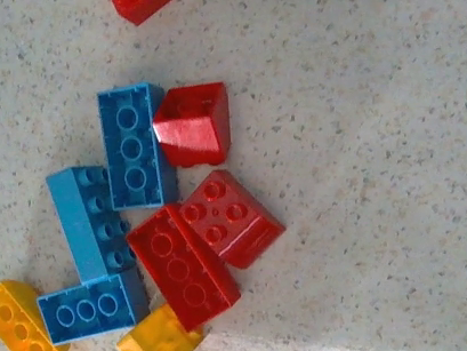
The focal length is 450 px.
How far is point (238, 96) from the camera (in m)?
0.24
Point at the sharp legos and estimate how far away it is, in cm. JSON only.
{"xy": [174, 257], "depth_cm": 24.0}
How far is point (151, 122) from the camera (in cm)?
22.9
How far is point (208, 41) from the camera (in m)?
0.24
